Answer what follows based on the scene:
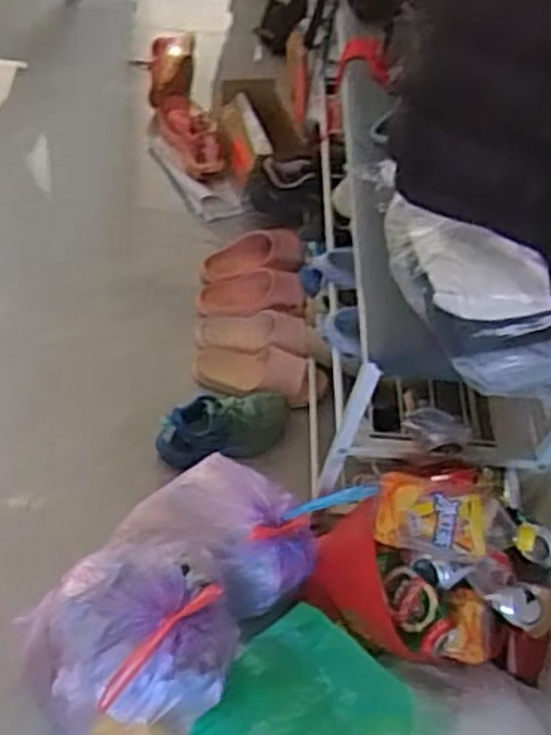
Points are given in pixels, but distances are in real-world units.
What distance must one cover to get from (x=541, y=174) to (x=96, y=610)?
0.709 m

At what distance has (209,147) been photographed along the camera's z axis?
1783 millimetres

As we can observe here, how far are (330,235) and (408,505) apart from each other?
65.1 cm

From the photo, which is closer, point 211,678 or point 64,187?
point 211,678

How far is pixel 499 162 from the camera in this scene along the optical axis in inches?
33.20

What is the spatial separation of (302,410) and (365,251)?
385 mm

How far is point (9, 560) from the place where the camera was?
1.295 m

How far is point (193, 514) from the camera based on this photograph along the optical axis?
1158mm

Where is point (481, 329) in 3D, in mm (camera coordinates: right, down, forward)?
(220, -39, 920)

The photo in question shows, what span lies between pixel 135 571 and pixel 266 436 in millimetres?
444

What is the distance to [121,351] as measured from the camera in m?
1.569

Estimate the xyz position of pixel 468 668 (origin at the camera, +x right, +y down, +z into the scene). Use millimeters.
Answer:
(264, 414, 1140)

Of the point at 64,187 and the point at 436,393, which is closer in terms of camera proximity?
the point at 436,393

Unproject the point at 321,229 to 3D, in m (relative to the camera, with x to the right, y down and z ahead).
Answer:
(0.085, -0.257, 1.604)

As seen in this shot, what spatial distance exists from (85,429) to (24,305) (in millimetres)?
325

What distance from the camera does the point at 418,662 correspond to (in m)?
1.137

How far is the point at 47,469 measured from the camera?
1409 mm

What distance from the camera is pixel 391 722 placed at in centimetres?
106.8

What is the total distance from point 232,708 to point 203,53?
1645 millimetres

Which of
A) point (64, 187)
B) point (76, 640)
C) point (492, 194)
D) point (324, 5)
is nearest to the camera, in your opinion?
point (492, 194)

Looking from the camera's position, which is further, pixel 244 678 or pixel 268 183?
pixel 268 183

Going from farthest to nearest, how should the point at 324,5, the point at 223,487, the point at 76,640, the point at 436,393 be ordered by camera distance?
the point at 324,5 > the point at 436,393 > the point at 223,487 > the point at 76,640

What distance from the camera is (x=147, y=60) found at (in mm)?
2003
